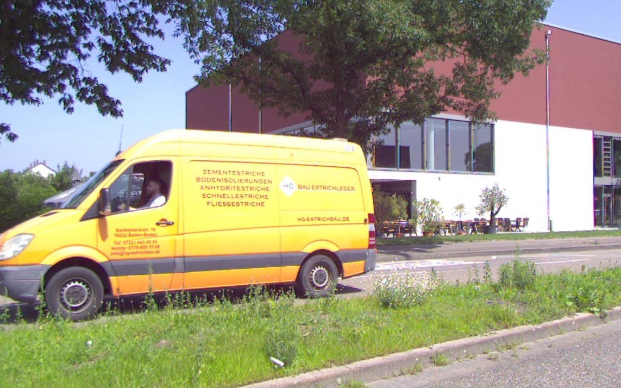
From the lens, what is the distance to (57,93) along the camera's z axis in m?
15.6

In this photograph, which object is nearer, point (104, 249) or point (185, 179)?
point (104, 249)

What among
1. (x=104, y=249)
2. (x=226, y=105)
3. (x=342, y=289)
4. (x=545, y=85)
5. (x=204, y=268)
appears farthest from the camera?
(x=226, y=105)

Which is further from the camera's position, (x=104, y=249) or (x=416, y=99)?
(x=416, y=99)

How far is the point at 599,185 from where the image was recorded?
41839 mm

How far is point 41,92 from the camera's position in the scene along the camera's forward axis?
15678mm

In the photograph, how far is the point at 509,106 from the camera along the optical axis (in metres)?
36.8

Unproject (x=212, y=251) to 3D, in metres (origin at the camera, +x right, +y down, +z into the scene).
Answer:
(-1.43, 0.80, 7.77)

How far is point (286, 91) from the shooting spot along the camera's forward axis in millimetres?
22523

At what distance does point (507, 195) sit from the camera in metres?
36.6

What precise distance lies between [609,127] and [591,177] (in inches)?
182

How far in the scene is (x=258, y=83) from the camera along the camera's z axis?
65.7ft

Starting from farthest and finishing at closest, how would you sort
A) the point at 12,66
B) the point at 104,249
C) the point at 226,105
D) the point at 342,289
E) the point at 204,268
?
the point at 226,105 > the point at 12,66 > the point at 342,289 > the point at 204,268 > the point at 104,249

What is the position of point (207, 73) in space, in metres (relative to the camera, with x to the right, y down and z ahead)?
(-3.83, -4.29, 19.87)

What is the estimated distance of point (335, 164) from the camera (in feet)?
29.6

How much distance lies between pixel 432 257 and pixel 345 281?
655cm

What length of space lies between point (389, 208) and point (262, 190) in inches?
96.8

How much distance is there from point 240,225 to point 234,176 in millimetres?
720

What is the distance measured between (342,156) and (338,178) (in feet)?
1.29

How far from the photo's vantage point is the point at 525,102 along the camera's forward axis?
37.6m

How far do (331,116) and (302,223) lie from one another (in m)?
13.3

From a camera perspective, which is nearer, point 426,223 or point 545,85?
point 426,223

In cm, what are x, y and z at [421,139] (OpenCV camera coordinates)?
(683, -318, 3283)
